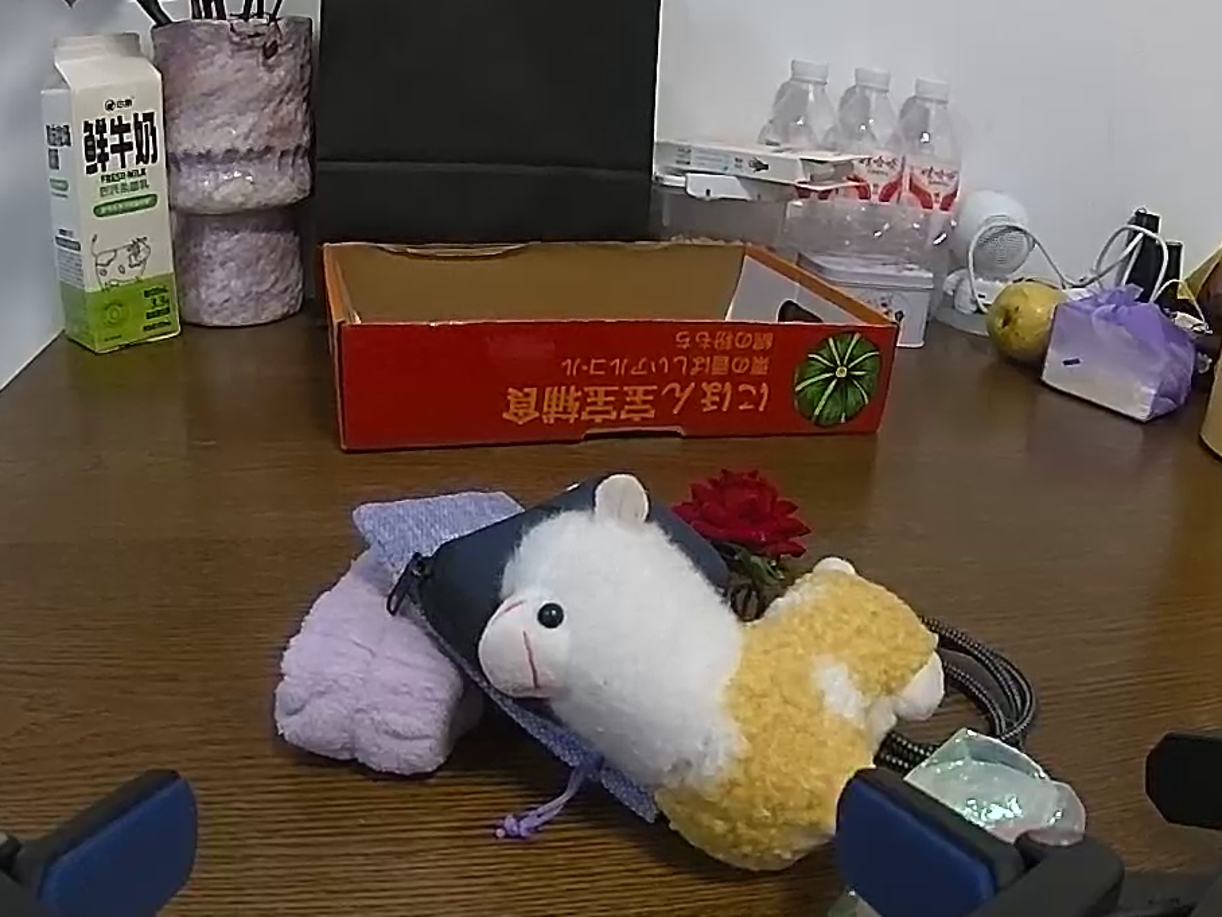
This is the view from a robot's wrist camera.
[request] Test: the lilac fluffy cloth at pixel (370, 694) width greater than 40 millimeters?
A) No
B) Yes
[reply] B
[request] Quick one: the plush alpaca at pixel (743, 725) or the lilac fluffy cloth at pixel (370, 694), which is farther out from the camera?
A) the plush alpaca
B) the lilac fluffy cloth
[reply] B
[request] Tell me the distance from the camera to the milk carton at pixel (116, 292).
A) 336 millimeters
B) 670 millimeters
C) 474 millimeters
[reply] B
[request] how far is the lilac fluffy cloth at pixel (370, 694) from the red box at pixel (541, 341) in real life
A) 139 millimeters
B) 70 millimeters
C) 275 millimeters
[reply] C
